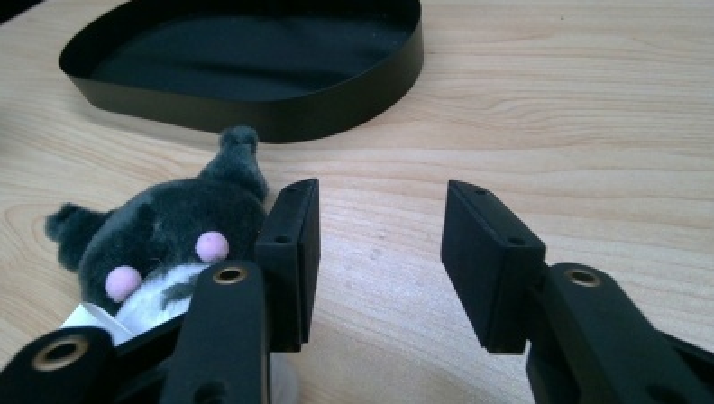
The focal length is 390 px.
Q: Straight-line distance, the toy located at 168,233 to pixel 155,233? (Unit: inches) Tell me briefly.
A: Roughly 0.2 inches in a straight line.
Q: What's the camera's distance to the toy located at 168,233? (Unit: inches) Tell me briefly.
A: 5.2 inches.
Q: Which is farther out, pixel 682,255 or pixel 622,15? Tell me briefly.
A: That would be pixel 622,15.
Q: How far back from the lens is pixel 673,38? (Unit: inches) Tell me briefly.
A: That's 8.7 inches.
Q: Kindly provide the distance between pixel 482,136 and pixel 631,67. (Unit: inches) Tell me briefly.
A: The distance is about 3.7 inches.
